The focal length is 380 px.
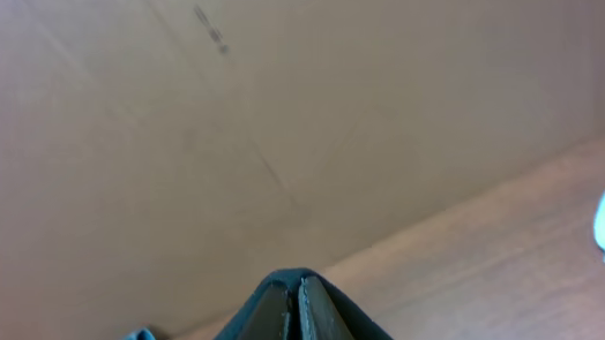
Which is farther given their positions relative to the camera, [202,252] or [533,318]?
[202,252]

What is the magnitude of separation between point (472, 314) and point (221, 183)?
1.616ft

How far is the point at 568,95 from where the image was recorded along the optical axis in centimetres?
70.8

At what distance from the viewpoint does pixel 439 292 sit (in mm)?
698

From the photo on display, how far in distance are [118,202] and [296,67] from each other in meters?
0.403

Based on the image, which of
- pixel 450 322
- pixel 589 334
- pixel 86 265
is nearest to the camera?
pixel 589 334

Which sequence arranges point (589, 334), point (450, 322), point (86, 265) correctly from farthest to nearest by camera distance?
point (86, 265)
point (450, 322)
point (589, 334)

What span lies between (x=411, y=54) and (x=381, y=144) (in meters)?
0.171

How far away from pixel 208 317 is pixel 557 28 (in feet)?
3.038

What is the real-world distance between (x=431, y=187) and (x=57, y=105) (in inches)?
27.28

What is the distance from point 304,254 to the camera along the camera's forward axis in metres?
0.832

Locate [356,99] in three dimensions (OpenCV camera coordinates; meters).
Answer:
(0.091, -0.121, 0.640)

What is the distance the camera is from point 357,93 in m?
0.635

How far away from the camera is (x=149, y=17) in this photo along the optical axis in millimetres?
515

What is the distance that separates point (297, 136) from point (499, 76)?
373 millimetres

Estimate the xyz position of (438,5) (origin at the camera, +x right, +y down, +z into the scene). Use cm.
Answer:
(21.0, -25.6, 57.3)

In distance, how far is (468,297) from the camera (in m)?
0.667

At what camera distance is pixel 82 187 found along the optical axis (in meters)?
0.646

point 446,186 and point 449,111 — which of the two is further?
point 446,186

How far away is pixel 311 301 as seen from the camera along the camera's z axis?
77mm

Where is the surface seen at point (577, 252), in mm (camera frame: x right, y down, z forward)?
(459, 138, 633)

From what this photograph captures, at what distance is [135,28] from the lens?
0.519 metres
